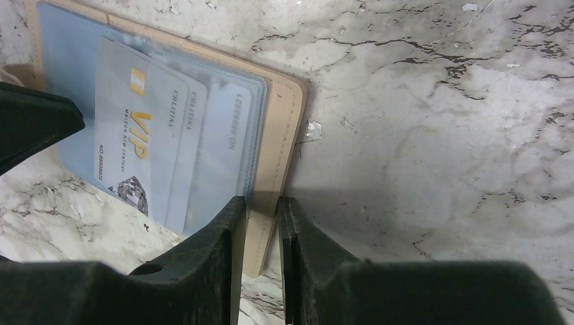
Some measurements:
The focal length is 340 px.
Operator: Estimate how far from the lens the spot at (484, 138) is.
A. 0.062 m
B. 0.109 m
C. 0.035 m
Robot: B
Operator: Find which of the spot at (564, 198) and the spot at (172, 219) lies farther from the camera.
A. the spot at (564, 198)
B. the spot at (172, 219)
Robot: B
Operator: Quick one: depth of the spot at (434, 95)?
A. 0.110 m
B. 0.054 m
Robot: A
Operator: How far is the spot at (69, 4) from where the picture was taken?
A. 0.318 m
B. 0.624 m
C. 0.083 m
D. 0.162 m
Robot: D
